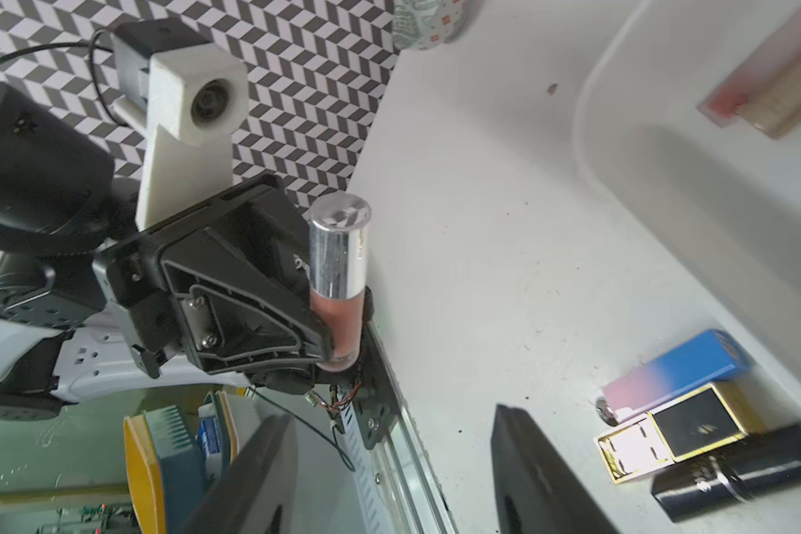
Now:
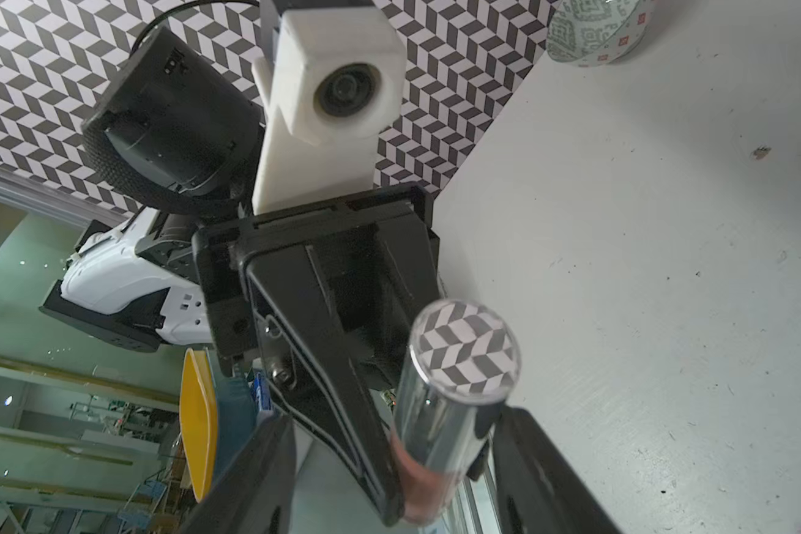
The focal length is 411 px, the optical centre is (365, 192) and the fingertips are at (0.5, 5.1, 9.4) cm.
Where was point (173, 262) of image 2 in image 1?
[15, 310]
